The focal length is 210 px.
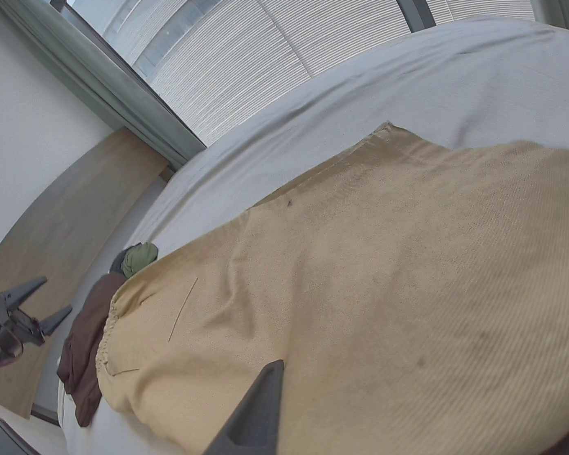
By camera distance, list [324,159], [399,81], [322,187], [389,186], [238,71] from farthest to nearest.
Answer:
[238,71]
[399,81]
[324,159]
[322,187]
[389,186]

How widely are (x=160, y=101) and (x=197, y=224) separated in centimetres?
116.6

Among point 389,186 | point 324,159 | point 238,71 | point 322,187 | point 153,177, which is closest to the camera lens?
point 389,186

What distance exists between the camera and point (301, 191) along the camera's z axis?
7.52 inches

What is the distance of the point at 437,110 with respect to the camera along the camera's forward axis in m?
0.19

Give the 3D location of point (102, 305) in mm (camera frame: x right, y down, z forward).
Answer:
(-403, 159, 357)

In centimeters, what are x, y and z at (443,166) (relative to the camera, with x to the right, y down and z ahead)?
(10.7, -4.4, 12.1)

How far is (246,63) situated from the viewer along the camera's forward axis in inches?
38.29

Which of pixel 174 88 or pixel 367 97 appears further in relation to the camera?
pixel 174 88

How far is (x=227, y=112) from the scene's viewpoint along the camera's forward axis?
1.15 m

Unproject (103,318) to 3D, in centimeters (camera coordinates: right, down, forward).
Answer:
(-36.5, 17.1, 31.9)

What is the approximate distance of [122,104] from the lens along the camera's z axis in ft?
3.15

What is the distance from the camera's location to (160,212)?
74.7 cm

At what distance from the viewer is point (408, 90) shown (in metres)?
0.27

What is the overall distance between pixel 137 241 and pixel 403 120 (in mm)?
843

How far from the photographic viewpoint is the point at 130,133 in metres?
1.11

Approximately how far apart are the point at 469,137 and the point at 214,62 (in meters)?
1.27

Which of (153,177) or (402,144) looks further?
(153,177)

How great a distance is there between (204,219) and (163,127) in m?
1.08

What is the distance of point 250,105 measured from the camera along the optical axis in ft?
3.69

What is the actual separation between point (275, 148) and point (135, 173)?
108.5 centimetres

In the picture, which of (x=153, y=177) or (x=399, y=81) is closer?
(x=399, y=81)

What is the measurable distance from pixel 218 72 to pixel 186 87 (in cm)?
20.9
